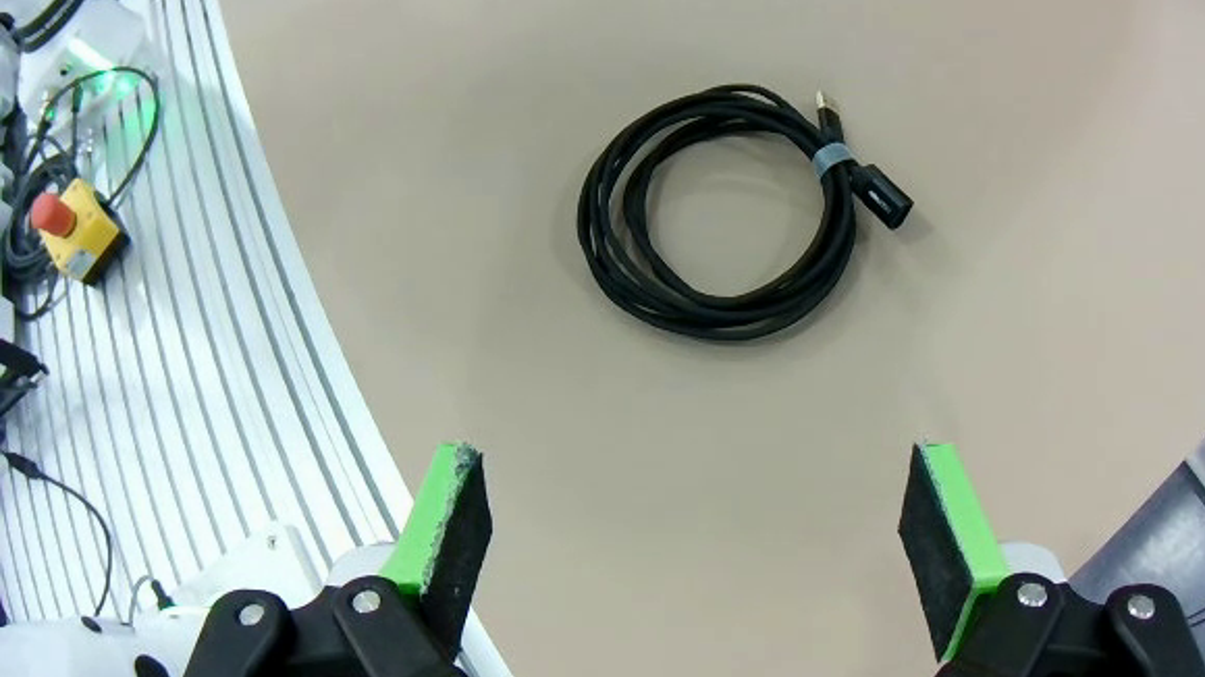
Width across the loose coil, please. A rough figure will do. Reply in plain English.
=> Approximately 15cm.
